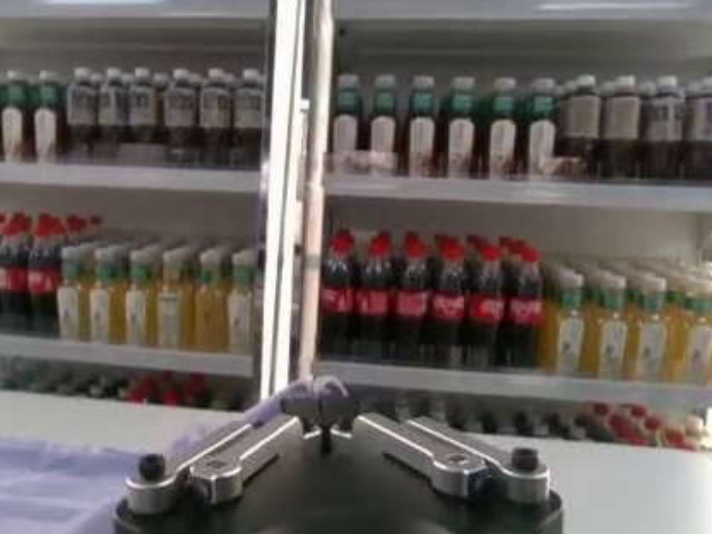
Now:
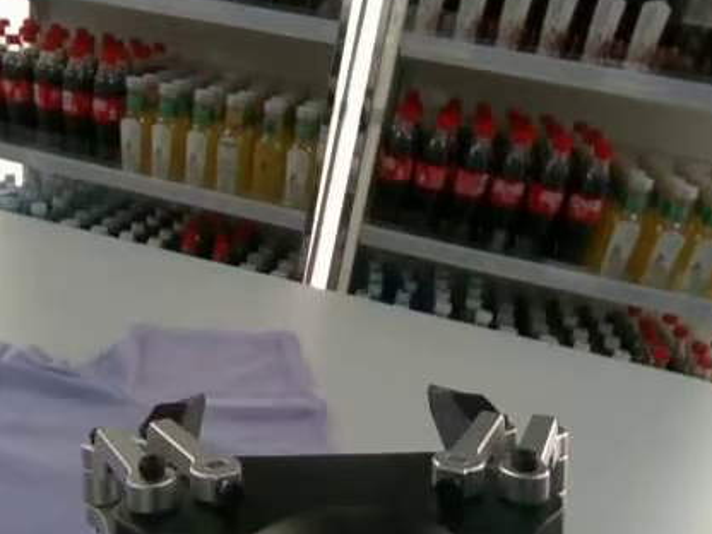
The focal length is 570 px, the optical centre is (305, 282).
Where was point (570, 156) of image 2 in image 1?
[501, 266]
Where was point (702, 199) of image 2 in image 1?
[631, 286]
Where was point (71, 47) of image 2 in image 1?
[5, 227]
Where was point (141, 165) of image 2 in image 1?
[80, 331]
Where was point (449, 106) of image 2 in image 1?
[379, 237]
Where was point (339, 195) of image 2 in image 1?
[285, 333]
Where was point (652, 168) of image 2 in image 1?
[579, 265]
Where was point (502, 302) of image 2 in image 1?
[469, 420]
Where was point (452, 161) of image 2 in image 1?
[391, 285]
